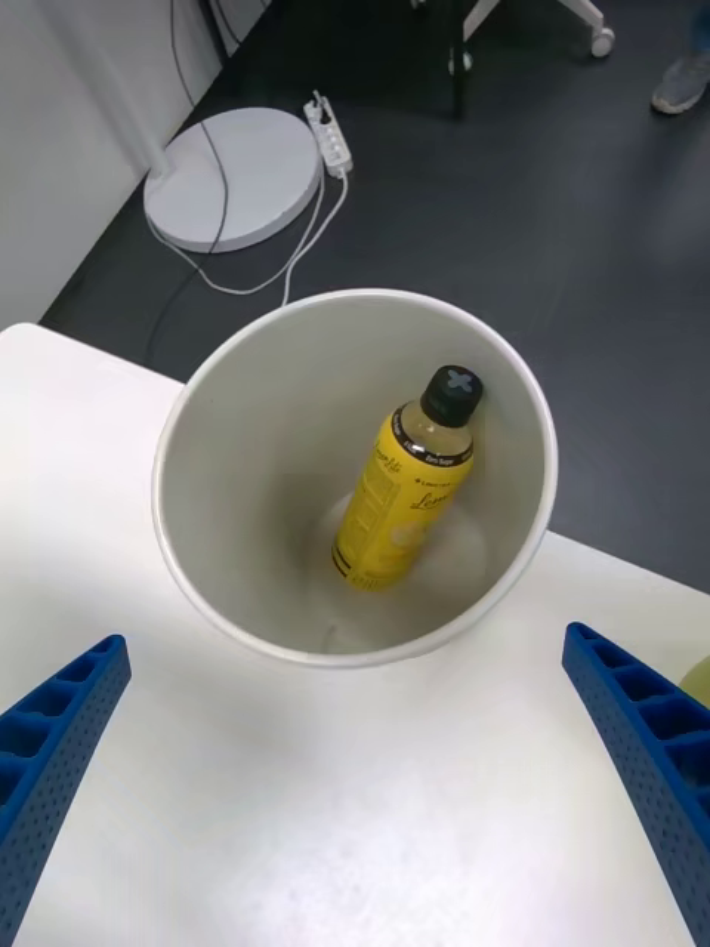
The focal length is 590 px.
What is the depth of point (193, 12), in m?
1.799
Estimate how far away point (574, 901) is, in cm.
38.7
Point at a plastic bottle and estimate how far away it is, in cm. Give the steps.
Pixel: (403, 487)
Edges: (368, 459), (453, 495)
Size in pixels = √((453 − 368)² + (495 − 459)²) = 92 px
Real size ≈ 5.9 cm
Distance = focal length × real size / size in pixels = 590 × 5.9 / 92 = 37.8 cm
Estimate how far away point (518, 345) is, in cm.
135.8
